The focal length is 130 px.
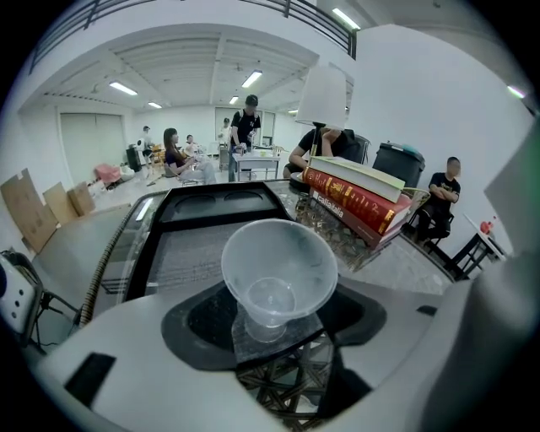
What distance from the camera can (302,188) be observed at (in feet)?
1.369

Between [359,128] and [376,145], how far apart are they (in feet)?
1.604

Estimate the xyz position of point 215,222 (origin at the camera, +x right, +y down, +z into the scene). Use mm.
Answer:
(-95, 11, 206)

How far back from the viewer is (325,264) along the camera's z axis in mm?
75

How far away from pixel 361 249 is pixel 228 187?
310 mm

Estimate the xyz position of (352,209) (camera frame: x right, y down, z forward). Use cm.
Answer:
(17.2, -1.4, 24.6)

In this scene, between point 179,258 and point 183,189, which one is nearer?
point 179,258

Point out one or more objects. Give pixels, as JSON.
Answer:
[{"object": "clear cup", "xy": [279, 268]}]

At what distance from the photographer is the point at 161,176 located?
121.38 inches

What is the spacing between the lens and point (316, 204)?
1.155 ft

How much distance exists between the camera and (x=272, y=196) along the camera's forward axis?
0.262 metres

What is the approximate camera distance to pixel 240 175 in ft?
6.595

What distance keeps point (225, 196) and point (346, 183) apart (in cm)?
26.5

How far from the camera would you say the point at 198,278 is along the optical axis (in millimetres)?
131

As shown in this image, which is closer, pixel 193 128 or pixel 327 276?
pixel 327 276

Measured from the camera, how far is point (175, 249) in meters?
0.156

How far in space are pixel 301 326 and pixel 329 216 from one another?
0.841 feet
